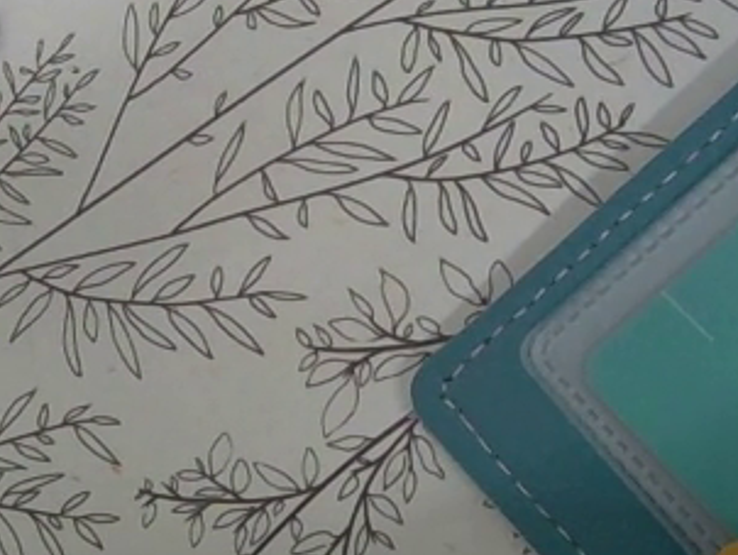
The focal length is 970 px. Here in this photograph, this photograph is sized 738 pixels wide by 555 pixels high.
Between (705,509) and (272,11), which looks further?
(272,11)

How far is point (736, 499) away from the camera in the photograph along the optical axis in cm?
10.2

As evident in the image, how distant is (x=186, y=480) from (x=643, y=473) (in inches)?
2.03

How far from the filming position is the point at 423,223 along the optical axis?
0.380 ft

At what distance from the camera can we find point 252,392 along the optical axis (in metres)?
0.117

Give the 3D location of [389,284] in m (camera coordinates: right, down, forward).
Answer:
(0.002, 0.001, 0.116)

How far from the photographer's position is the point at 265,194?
11.9 centimetres

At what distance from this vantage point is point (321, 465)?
4.50 inches

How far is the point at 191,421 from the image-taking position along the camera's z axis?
117 millimetres

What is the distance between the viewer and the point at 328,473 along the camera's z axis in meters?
0.114

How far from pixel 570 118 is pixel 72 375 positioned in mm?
69

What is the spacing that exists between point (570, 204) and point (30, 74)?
0.073 m

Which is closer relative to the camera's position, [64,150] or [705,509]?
[705,509]

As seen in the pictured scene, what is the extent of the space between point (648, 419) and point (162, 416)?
56 millimetres

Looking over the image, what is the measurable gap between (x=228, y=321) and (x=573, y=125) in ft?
0.153

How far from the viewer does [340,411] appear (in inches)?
4.51

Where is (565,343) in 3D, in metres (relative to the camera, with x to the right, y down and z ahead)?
(0.021, 0.007, 0.108)

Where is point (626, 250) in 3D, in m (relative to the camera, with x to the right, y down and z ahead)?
(0.027, -0.003, 0.109)

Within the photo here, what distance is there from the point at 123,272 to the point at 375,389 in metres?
0.036

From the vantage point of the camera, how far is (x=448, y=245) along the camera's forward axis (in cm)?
11.5
